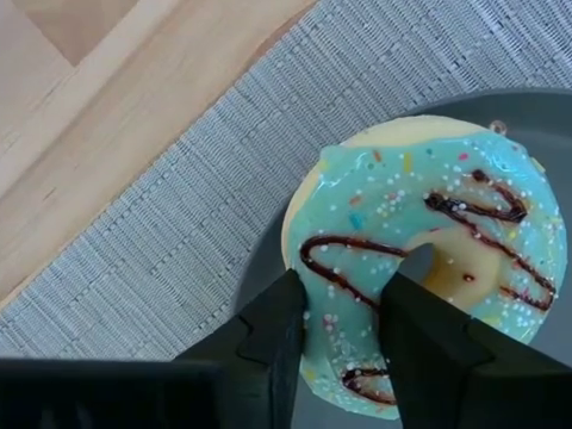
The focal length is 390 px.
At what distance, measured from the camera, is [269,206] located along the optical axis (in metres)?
0.15

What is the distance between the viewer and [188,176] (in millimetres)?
151

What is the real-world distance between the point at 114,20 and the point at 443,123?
0.12 meters

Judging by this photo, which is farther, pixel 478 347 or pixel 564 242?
pixel 564 242

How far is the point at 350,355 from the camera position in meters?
0.09

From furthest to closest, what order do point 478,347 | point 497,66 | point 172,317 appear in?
point 172,317 > point 497,66 > point 478,347

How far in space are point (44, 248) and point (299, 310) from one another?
0.409 ft

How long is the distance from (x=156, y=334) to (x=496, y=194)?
0.14 metres

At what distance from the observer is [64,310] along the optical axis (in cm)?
16.2

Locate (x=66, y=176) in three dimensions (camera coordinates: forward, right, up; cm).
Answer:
(15.4, -8.7, 1.5)

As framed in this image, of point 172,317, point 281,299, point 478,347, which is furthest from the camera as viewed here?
point 172,317

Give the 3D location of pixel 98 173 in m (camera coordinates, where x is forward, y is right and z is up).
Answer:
(0.153, -0.074, 0.016)

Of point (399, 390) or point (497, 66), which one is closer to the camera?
point (399, 390)

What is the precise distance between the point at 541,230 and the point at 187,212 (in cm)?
11.8

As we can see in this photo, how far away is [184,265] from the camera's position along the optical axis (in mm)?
156

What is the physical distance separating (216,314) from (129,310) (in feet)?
0.12

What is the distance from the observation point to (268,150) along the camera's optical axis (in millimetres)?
147

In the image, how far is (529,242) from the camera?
9.2cm

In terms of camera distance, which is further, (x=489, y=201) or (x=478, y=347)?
(x=489, y=201)

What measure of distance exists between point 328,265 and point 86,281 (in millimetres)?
118

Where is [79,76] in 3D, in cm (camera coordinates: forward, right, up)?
(14.8, -7.9, 5.2)

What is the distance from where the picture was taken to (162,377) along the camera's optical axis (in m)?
0.03

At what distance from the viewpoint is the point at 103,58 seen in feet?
0.48
